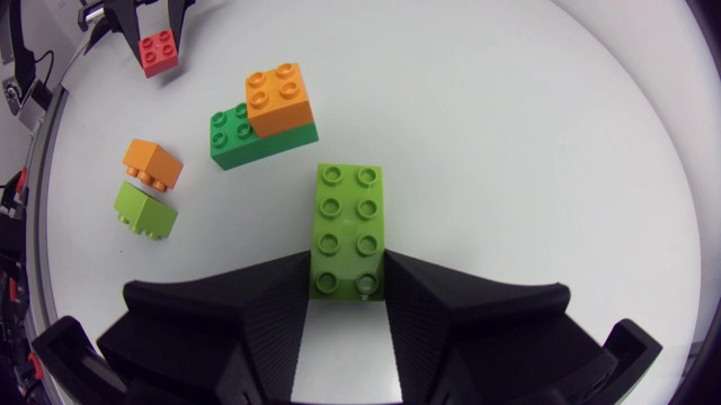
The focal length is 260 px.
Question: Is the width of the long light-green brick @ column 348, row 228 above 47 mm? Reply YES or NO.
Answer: NO

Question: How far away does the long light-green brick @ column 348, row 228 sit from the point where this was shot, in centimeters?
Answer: About 11.5 cm

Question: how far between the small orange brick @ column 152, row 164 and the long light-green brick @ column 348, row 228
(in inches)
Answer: About 4.9 in

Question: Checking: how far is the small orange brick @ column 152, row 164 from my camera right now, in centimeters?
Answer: About 12.1 cm

